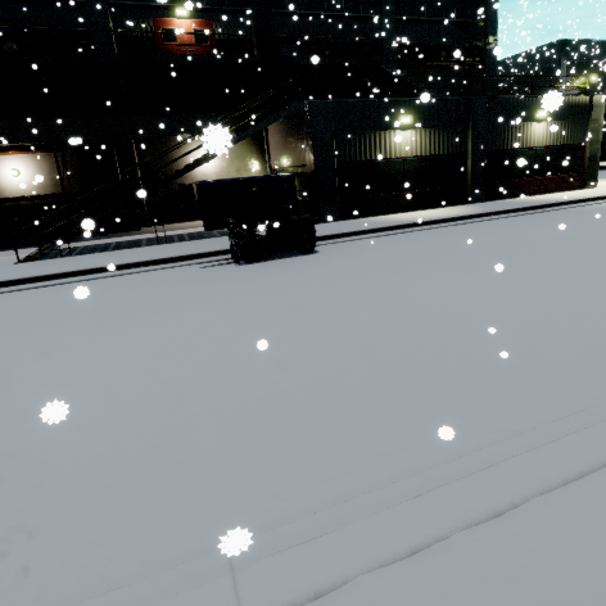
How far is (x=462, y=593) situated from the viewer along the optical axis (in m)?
2.37

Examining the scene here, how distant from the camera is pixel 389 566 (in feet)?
8.46

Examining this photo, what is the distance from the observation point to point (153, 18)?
66.5 feet

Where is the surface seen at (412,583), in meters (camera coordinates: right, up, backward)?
(0.64, -1.61, -2.46)

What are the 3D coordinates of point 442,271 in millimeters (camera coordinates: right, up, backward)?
(3315, 769, -9527)

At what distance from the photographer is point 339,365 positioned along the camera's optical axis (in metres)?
5.64

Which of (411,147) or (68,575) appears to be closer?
(68,575)

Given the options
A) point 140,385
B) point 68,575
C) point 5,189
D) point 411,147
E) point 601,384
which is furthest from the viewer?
point 5,189

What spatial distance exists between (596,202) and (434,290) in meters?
14.8

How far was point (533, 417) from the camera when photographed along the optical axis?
4.14 m

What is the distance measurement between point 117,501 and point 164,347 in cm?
335

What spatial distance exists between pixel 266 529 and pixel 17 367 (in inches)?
212

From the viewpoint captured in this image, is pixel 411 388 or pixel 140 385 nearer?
pixel 411 388

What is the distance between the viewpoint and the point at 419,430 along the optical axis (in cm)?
416

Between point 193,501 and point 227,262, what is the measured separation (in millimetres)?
9169

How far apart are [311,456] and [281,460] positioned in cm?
28

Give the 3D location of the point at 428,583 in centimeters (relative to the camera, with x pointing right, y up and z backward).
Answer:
(73, -160, -244)

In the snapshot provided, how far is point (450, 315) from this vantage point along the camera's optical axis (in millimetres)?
6918

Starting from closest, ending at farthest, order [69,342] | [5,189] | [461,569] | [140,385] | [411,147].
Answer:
1. [461,569]
2. [140,385]
3. [69,342]
4. [411,147]
5. [5,189]

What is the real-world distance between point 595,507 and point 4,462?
5.22 meters

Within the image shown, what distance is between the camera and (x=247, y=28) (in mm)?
21691

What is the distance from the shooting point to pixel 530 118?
19670mm

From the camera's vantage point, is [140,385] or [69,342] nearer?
[140,385]
